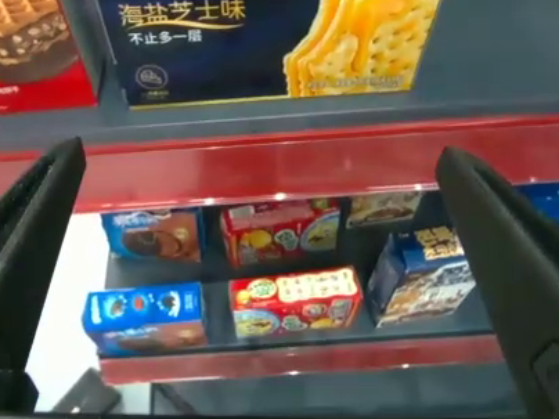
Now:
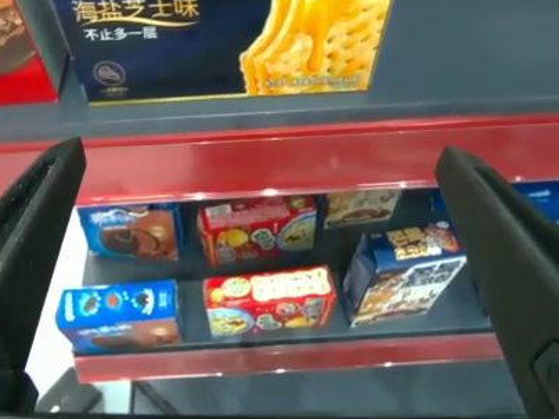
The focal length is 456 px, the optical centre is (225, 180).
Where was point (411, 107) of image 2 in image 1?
[456, 106]
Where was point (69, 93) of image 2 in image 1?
[109, 97]
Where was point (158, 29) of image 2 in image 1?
[203, 32]
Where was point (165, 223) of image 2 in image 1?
[188, 225]
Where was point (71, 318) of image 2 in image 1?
[97, 321]
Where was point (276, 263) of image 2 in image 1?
[299, 264]
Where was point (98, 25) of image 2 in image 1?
[144, 29]
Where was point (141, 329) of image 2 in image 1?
[167, 331]
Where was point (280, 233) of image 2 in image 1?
[303, 233]
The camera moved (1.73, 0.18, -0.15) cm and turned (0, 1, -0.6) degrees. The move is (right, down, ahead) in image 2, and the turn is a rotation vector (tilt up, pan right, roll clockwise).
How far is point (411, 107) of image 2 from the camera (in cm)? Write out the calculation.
In image 1: (456, 106)
Lens distortion: small
Without the rotation = (456, 106) rotated by (0, -1, 0.6) degrees = (447, 109)
Disparity in x = 447 - 411 = 36 px
Pixels from centre = 447 - 225 = 222 px
Depth = (focal length × move right - pixels from centre × move ahead) / disparity = (456 × 1.73 - 222 × (-0.15)) / 36 = (788.88 - (-33.3)) / 36 = 822.18 / 36 = 22.8 cm
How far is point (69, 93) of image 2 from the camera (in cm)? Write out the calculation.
In image 1: (109, 97)
Lens distortion: small
Without the rotation = (109, 97) rotated by (0, -1, 0.6) degrees = (101, 95)
Disparity in x = 101 - 69 = 32 px
Pixels from centre = 101 - 225 = -124 px
Depth = (focal length × move right - pixels from centre × move ahead) / disparity = (456 × 1.73 - (-124) × (-0.15)) / 32 = (788.88 - 18.6) / 32 = 770.28 / 32 = 24.1 cm
